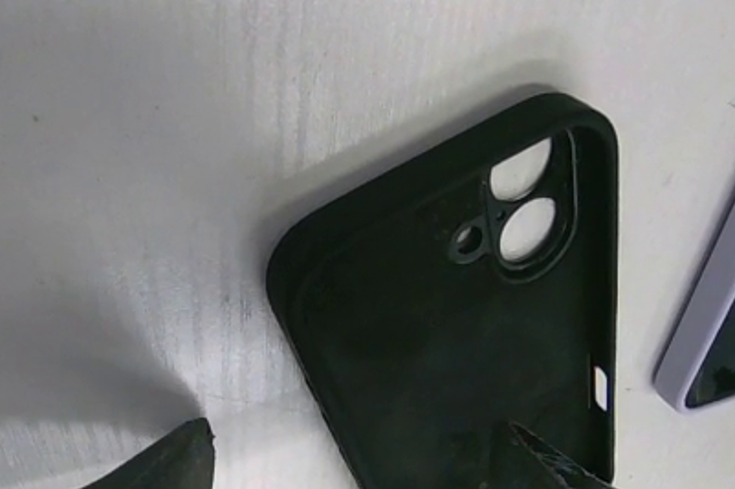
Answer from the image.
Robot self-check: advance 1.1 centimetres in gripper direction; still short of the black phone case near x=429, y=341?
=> yes
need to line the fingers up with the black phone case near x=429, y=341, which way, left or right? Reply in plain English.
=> Right, no doubt.
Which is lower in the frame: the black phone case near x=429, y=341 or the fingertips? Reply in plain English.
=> In the frame, the fingertips appear lower than the black phone case near x=429, y=341.
